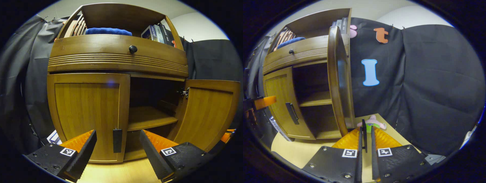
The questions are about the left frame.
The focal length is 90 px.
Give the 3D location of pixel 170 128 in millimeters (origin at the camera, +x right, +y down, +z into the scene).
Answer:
(273, 229, 380)

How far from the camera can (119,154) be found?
0.302 metres

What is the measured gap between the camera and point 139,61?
247 millimetres

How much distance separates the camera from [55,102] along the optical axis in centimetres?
21.0

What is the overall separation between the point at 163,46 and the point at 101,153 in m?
0.568

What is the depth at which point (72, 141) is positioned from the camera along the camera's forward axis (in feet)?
0.292

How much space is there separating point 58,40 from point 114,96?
0.302 metres

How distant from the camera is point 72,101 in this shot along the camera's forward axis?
227 mm

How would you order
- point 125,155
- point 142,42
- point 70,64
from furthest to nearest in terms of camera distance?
point 125,155 → point 142,42 → point 70,64

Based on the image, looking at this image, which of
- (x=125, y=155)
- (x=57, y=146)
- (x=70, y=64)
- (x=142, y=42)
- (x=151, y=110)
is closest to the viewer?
(x=57, y=146)

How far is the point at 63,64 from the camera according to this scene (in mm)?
202

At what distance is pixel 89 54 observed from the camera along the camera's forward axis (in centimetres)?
21.6

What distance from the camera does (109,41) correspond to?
224 millimetres

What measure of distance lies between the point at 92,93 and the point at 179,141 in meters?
0.461

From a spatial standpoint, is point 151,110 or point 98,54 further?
point 151,110

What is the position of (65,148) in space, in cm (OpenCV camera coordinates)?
(-6.4, 7.4, 6.1)

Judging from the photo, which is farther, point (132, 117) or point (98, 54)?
point (132, 117)

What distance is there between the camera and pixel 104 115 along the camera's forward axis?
25.6 cm

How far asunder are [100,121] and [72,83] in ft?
0.532

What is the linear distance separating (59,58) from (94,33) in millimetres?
159

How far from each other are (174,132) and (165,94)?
0.818 feet

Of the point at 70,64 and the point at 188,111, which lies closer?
the point at 70,64

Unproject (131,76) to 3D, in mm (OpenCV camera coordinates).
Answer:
(31, -50, 258)
